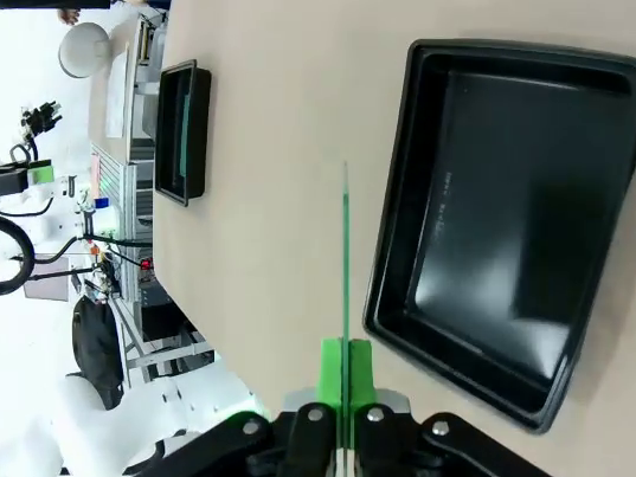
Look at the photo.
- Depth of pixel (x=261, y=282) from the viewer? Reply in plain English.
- Somewhere near 45.1 centimeters.
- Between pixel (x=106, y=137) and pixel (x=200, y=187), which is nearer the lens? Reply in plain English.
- Pixel (x=200, y=187) is the nearer one.
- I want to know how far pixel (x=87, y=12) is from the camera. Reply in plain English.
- 251.8 centimeters from the camera.
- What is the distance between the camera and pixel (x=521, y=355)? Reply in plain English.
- Looks like 22.2 centimeters.
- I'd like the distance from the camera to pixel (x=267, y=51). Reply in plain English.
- Estimated at 40.6 centimeters.
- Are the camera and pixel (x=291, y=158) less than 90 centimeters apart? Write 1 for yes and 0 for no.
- 1
